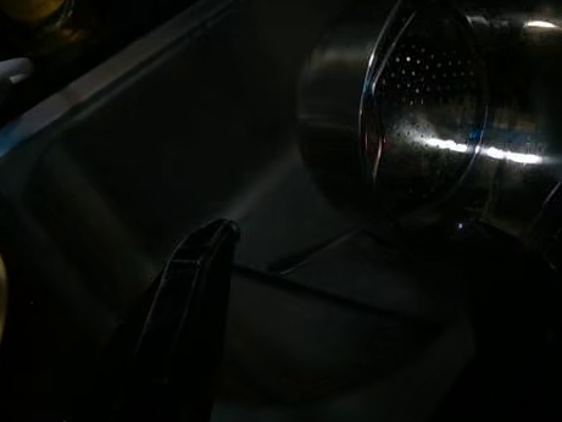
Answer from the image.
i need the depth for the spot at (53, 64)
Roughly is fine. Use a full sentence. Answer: The camera is separated from the spot at (53, 64) by 0.43 m.
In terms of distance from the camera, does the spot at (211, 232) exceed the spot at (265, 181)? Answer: Nope
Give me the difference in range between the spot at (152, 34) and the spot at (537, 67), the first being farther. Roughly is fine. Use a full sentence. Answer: The front-to-back separation from the spot at (537, 67) back to the spot at (152, 34) is 0.17 m.
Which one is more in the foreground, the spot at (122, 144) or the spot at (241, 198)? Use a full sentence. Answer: In the comparison between the spot at (122, 144) and the spot at (241, 198), the closer to the camera is the spot at (122, 144).
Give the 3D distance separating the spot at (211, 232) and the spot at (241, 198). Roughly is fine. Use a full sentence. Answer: The spot at (241, 198) lies at a distance from the spot at (211, 232) of about 0.43 m.
